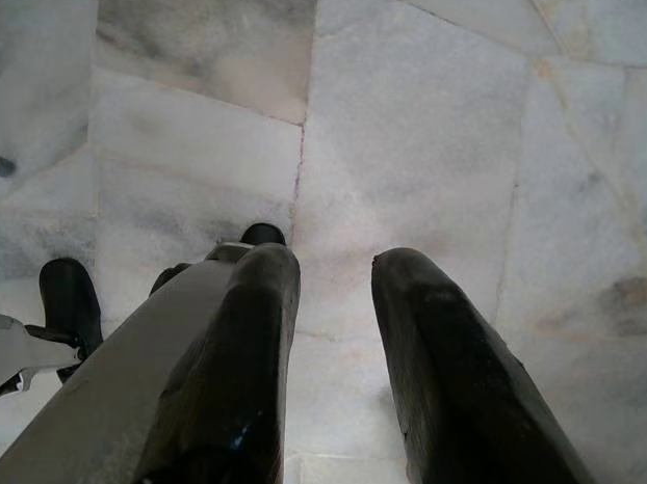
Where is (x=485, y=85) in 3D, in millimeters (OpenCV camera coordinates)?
(241, -234, 625)

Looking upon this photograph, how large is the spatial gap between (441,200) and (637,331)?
380 millimetres

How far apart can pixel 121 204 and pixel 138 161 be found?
0.225ft

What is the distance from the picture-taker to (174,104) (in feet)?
2.007

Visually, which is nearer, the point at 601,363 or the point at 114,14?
the point at 114,14

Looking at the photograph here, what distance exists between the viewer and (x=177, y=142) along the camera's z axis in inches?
24.27

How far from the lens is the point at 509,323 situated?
659 mm

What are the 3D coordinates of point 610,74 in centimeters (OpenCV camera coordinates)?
(43.2, -25.3, 63.3)

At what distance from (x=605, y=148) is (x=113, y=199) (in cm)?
74.7

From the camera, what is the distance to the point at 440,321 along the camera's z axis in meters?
0.066

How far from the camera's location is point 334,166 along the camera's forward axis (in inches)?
24.65

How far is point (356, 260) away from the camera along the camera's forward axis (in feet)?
2.099

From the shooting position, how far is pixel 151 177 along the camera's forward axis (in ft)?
2.032

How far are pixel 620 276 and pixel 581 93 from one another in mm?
289

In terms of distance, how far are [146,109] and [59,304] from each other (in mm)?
306

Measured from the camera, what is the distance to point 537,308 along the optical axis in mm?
659

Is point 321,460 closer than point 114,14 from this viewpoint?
No

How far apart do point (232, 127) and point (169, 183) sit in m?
0.125

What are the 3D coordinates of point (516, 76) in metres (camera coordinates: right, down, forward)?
(0.288, -0.248, 0.626)

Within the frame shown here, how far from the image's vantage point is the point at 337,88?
616 millimetres
